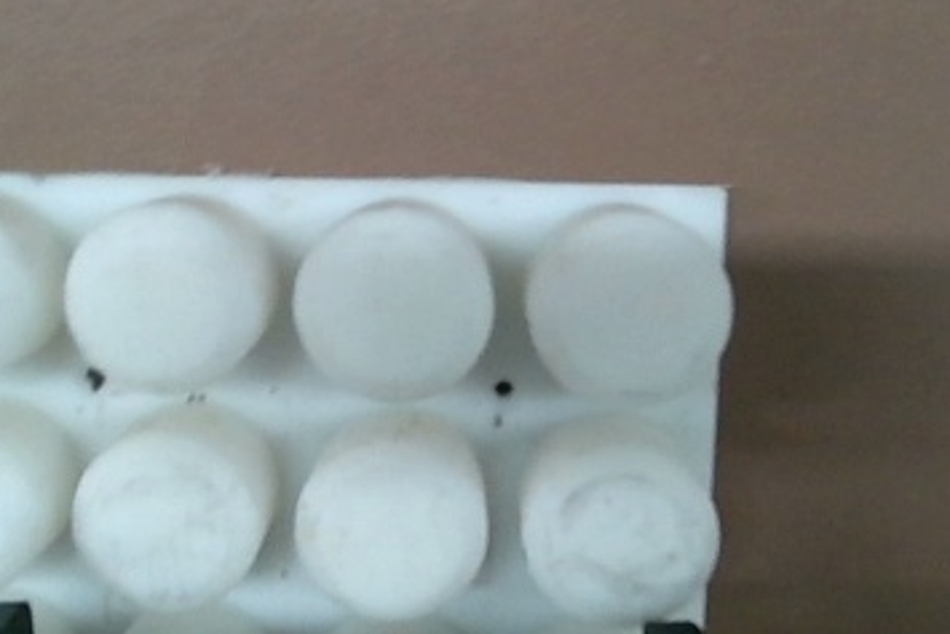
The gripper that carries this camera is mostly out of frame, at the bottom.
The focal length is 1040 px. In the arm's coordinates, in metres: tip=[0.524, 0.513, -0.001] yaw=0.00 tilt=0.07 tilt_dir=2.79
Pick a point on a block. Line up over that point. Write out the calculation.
Block: pixel (335, 464)
Spot straight below the gripper: (348, 632)
Offset right in the image ≈ 0.002 m
Offset up in the image ≈ 0.034 m
Image right, in the arm's axes = (cos(yaw), sin(yaw)) = (cos(0.00), sin(0.00)) = (1.000, 0.000)
Image up, in the arm's axes = (-sin(yaw), cos(yaw)) = (0.000, 1.000)
Move = offset right × image right + offset up × image up = 0.002 × (1.000, 0.000) + 0.034 × (0.000, 1.000) = (0.002, 0.034) m
Goal = tip + move = (0.524, 0.513) + (0.002, 0.034) = (0.526, 0.547) m
Distance to move = √(0.002² + 0.034²) = 0.034 m
Lined up before moving (within 0.02 m)? 0.034 ≥ 0.02, so no
